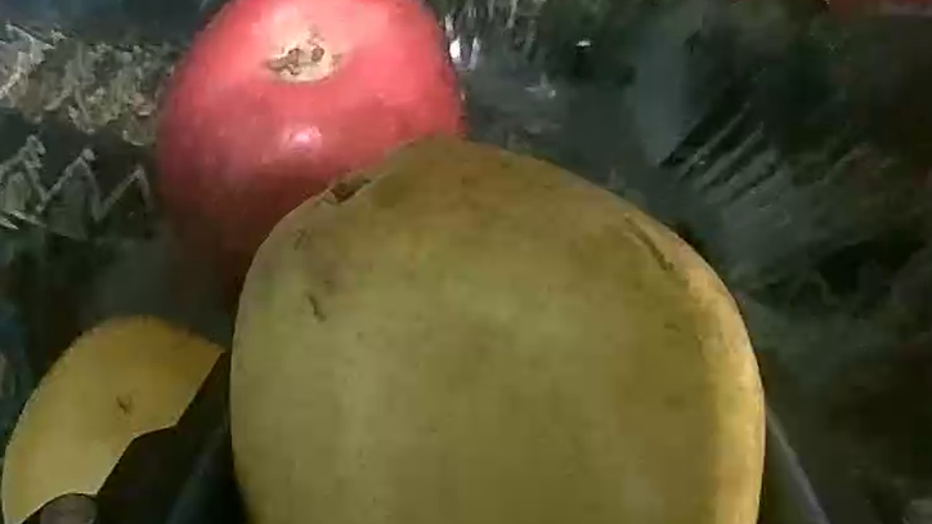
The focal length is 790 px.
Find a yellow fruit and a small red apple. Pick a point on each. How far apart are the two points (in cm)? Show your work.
Yellow fruit: at (89, 413), depth ~ 11.2 cm
Small red apple: at (305, 93), depth ~ 14.4 cm
Difference in the image plane ~ 6.2 cm
Depth difference = 14.4 - 11.2 = 3.2 cm
Distance = sqrt(difference in the image plane**2 + depth difference**2) = sqrt(6.2**2 + 3.2**2) = 7.0 cm
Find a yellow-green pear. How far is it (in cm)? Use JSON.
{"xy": [500, 439], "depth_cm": 7.0}
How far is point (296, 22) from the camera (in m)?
0.150
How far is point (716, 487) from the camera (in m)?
0.076
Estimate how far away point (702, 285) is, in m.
0.086
